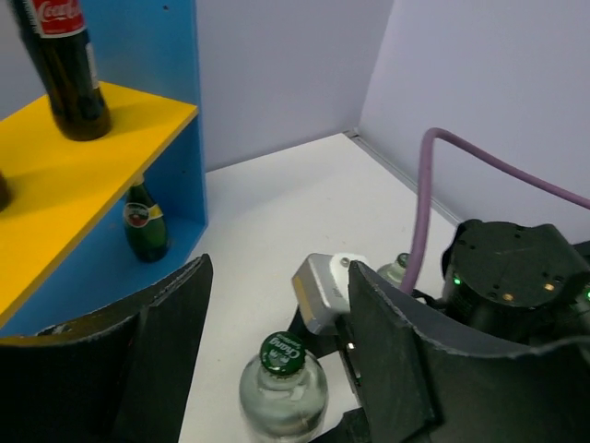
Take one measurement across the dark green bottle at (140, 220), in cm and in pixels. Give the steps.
Real size ≈ 6.2 cm
Edge pixels: (124, 225), (162, 215)
Size in the image = √((162 − 124)² + (225 − 215)²) = 39 px
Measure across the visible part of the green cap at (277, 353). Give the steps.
Real size ≈ 3.2 cm
Edge pixels: (260, 353), (305, 353)
Size in the image = 305 − 260 = 45 px
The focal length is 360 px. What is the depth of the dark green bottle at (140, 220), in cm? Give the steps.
Depth = focal length × real size / size in the image = 360 × 6.2 / 39 = 57.2 cm
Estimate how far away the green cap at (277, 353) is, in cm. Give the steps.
Depth = focal length × real size / size in the image = 360 × 3.2 / 45 = 25.6 cm
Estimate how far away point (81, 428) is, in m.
0.065
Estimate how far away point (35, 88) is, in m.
0.569
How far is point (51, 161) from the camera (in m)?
0.419
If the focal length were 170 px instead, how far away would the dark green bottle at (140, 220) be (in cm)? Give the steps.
Depth = focal length × real size / size in the image = 170 × 6.2 / 39 = 27.0 cm
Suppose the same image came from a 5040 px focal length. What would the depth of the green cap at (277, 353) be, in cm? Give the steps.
Depth = focal length × real size / size in the image = 5040 × 3.2 / 45 = 358.4 cm
